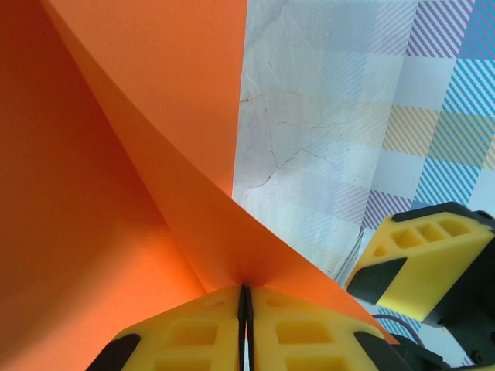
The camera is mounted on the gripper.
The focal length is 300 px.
With a tolerance of 2 cm, is the gripper pointed at the thin bright orange paper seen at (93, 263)?
no
What's the distance from my viewpoint to the thin bright orange paper?
8.7 cm
